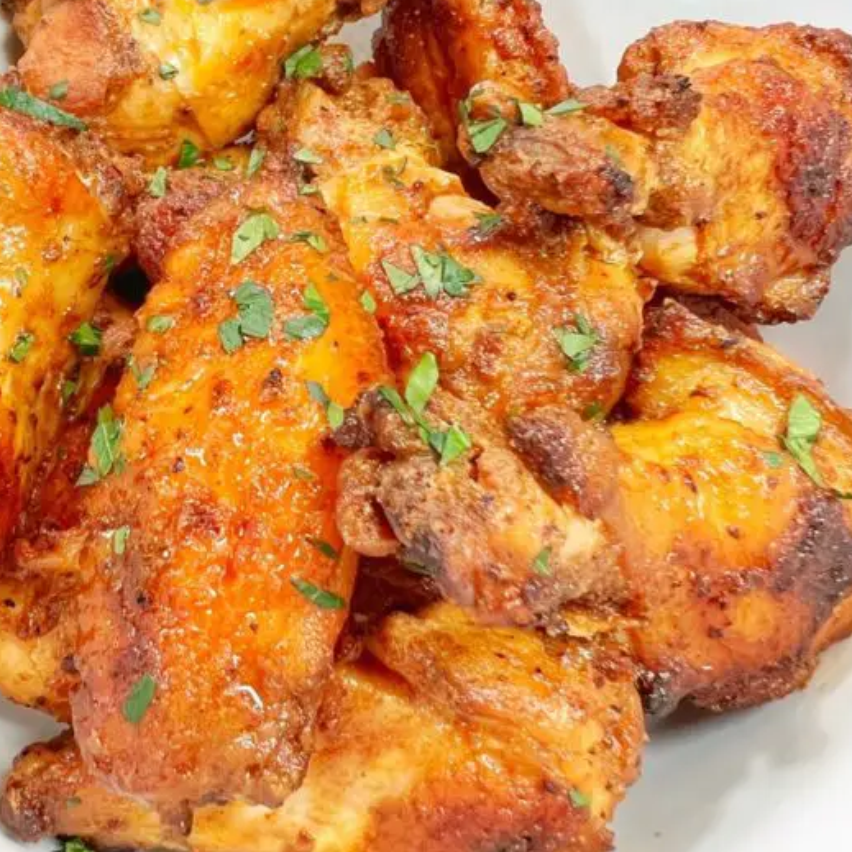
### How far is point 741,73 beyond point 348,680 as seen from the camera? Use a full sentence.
Measured from the camera, point 741,73 sits behind point 348,680 by 36 mm.

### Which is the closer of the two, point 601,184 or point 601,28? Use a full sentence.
Of point 601,184 and point 601,28, the shallower in depth is point 601,184.

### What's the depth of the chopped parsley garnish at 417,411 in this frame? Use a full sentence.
The chopped parsley garnish at 417,411 is at a depth of 224 mm.

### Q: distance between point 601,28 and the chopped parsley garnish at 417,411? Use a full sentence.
In the real scene, point 601,28 and the chopped parsley garnish at 417,411 are separated by 108 mm, point to point.

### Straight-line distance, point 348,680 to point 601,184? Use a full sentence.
Point 348,680 and point 601,184 sit about 71 mm from each other.

